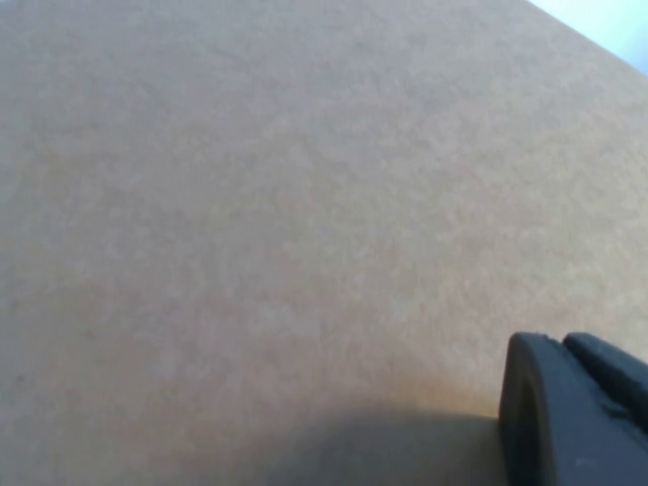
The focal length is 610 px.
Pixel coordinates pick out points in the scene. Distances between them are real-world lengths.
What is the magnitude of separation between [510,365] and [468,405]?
0.015m

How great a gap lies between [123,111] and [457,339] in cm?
9.5

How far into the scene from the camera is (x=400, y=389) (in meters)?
0.122

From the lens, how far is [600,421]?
8.5 centimetres

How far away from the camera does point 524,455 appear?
103mm

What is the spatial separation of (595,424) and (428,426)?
4.0 cm

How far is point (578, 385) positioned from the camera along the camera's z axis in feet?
0.309

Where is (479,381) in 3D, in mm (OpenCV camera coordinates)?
(33, 27, 127)

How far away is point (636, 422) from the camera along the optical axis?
0.280 feet

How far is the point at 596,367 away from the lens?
10.0 cm

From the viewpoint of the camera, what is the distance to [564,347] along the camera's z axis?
0.110 m

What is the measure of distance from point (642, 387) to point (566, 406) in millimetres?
13

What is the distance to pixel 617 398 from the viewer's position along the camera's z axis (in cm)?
9.2

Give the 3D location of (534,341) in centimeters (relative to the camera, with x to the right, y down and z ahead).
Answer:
(4.0, 1.7, 11.3)

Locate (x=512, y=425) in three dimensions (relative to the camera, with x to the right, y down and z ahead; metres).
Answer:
(0.035, 0.031, 0.111)

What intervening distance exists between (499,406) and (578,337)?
2.5cm

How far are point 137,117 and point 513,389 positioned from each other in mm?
104

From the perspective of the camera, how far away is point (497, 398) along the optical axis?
12.6 centimetres
